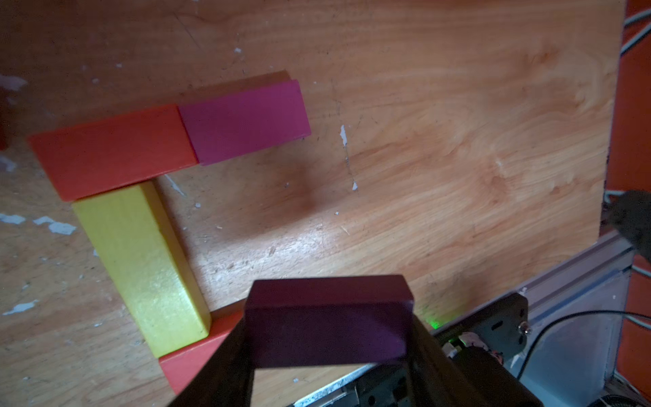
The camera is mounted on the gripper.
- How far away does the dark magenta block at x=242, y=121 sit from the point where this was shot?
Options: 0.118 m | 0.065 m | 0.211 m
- 0.118 m
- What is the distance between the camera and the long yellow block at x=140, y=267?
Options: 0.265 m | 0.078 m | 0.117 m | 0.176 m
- 0.117 m
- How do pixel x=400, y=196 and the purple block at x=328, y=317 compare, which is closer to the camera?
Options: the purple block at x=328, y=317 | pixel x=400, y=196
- the purple block at x=328, y=317
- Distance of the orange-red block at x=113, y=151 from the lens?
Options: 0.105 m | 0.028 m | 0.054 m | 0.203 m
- 0.105 m
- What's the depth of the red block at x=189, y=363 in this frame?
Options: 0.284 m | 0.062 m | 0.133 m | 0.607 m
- 0.133 m
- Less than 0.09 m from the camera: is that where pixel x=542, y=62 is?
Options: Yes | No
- No
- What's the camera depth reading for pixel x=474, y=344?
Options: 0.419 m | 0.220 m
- 0.220 m
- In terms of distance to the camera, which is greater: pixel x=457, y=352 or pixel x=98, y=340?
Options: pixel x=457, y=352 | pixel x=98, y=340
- pixel x=457, y=352
